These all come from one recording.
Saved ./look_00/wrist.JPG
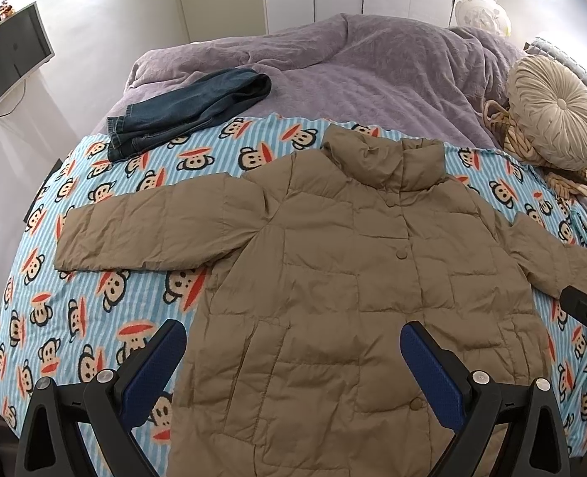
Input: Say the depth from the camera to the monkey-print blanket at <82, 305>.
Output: 0.32 m
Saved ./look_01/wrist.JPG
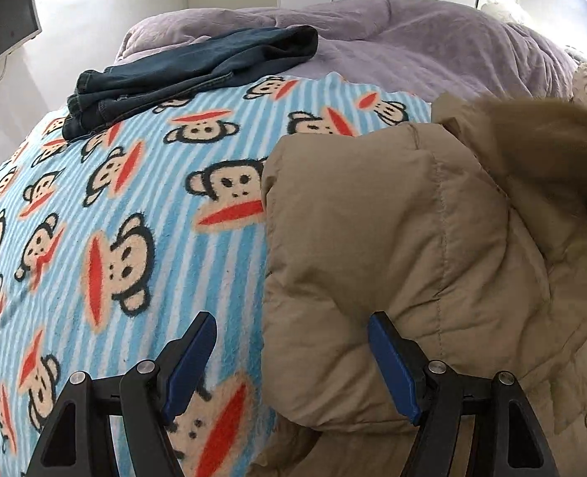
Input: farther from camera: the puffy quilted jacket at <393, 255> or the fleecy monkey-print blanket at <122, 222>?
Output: the fleecy monkey-print blanket
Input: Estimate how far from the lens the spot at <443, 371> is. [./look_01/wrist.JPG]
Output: 0.06 m
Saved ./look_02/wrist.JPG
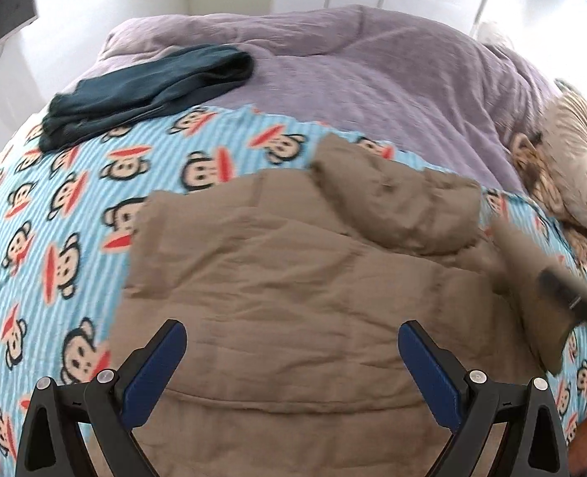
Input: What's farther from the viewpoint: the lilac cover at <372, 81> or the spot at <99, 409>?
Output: the lilac cover at <372, 81>
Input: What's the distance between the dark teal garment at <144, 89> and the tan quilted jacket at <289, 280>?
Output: 0.44 m
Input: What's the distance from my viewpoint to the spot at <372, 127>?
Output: 0.41 m
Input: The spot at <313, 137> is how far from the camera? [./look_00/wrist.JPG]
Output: 0.51 m
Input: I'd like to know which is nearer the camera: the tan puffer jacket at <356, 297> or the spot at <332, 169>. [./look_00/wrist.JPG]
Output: the tan puffer jacket at <356, 297>
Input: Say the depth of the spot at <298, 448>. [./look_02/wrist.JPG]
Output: 0.15 m
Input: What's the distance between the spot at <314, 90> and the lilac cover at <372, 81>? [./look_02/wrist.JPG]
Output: 0.19 m
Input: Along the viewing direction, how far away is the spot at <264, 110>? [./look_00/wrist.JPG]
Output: 0.57 m
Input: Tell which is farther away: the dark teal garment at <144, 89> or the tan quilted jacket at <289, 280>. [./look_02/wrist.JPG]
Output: the dark teal garment
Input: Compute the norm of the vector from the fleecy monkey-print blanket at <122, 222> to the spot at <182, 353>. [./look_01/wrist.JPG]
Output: 0.14 m
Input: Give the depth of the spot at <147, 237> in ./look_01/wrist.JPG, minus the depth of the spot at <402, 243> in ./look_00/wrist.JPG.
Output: -0.20 m
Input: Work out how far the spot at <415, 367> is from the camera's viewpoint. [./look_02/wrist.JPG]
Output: 0.08 m
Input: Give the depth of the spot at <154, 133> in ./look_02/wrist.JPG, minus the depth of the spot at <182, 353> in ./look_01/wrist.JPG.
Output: 0.25 m
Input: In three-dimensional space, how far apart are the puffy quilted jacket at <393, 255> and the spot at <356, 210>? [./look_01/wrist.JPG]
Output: 0.03 m
